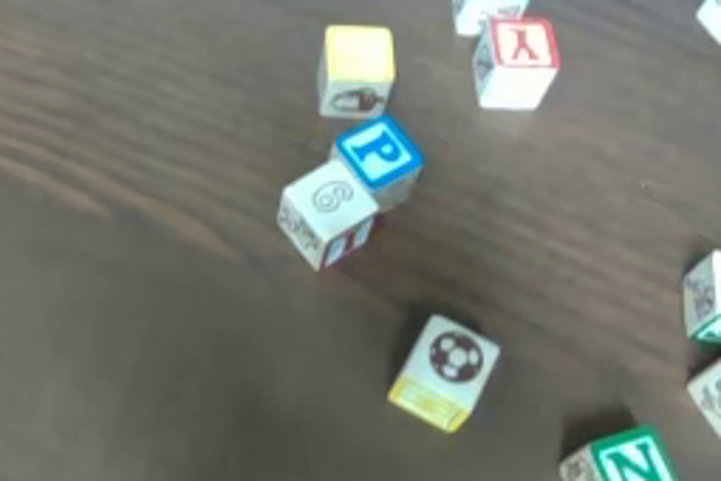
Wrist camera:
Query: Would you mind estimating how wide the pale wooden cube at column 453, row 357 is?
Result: 29 mm
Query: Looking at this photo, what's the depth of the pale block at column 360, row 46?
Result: 419 mm
